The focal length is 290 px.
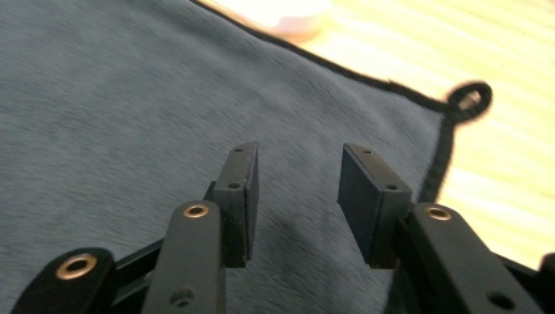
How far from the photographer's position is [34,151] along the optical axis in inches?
5.56

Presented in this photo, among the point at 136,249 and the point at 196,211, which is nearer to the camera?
the point at 196,211

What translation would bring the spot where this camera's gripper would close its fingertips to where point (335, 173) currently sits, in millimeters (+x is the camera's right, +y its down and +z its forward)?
(23, 2, 40)

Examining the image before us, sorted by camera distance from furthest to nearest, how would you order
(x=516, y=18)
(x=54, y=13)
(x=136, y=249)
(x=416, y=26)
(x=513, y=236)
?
1. (x=516, y=18)
2. (x=416, y=26)
3. (x=54, y=13)
4. (x=513, y=236)
5. (x=136, y=249)

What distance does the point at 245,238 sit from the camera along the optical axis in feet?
0.256

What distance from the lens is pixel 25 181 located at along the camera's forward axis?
13.2cm

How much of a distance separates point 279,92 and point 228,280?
0.115 metres

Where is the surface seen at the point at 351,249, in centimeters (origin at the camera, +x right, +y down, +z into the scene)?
(3.4, 4.2, 13.0)

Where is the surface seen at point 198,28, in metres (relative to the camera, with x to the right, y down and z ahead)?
(-0.059, -0.096, 0.212)

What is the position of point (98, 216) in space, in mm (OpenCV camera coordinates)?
(-80, 27, 127)

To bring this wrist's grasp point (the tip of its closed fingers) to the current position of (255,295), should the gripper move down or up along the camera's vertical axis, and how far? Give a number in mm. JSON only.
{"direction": "down", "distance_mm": 51}

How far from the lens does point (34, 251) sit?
4.62 inches

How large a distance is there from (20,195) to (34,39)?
12.0 cm

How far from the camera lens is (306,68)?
0.199 metres

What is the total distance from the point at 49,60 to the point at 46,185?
94 mm

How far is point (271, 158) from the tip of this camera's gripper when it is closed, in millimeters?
43

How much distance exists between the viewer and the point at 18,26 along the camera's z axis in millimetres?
192

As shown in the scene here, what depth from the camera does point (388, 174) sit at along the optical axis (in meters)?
0.082

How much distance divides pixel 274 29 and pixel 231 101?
0.231 ft

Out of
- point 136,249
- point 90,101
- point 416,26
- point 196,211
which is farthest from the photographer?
point 416,26

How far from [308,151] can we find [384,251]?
0.280 feet

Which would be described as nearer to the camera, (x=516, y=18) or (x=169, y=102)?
(x=169, y=102)

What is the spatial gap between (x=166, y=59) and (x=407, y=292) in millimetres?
188

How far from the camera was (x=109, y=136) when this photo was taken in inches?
5.93

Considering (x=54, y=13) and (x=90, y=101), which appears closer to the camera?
(x=90, y=101)

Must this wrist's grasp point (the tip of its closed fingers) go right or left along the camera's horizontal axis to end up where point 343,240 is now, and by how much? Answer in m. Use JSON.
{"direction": "right", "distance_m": 0.022}

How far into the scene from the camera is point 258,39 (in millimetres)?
211
